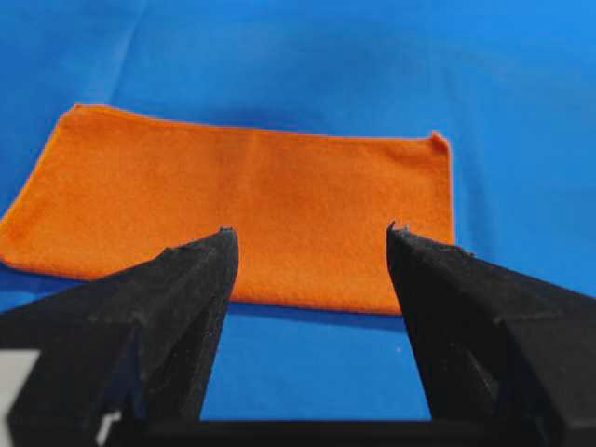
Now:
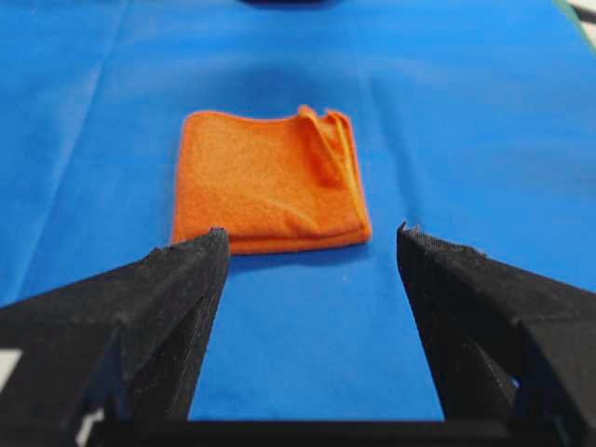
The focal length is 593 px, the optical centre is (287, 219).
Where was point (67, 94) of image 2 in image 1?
[86, 79]
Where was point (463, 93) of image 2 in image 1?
[554, 99]
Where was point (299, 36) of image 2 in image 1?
[358, 9]
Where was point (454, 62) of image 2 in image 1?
[544, 54]
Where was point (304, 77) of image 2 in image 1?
[363, 67]
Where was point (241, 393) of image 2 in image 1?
out of view
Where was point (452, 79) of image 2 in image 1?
[541, 78]
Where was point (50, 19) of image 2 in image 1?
out of view
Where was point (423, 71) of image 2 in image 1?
[506, 64]
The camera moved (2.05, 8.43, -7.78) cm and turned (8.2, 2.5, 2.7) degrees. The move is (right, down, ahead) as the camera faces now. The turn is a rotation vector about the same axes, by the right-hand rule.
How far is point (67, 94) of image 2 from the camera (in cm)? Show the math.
Match in image 1: (86, 79)
Lens distortion: small
Corrected for the turn = (86, 79) rotated by (-8.2, -2.5, -2.7) degrees = (57, 175)
Parallax in y = 175 − 94 = 81 px
Pixels from centre = 175 − 219 = -44 px
Depth = (focal length × move down − pixels from centre × move ahead) ÷ parallax = (593 × 8.43 − (-44) × (-7.78)) ÷ 81 = (4998.99 − 342.32) ÷ 81 = 4656.67 ÷ 81 = 57.5 cm
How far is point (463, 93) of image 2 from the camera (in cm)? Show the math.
Match in image 1: (554, 99)
Lens distortion: small
Corrected for the turn = (554, 99) rotated by (-8.2, -2.5, -2.7) degrees = (515, 175)
Parallax in y = 175 − 93 = 82 px
Pixels from centre = 175 − 219 = -44 px
Depth = (focal length × move down − pixels from centre × move ahead) ÷ parallax = (593 × 8.43 − (-44) × (-7.78)) ÷ 82 = (4998.99 − 342.32) ÷ 82 = 4656.67 ÷ 82 = 56.8 cm
